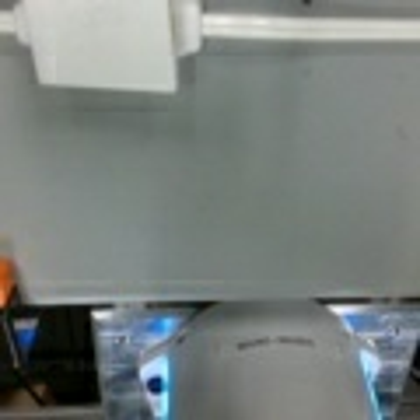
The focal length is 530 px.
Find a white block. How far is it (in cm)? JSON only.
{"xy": [99, 43], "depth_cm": 15.9}
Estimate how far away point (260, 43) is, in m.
0.187
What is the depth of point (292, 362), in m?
0.349
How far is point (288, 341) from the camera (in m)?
0.360
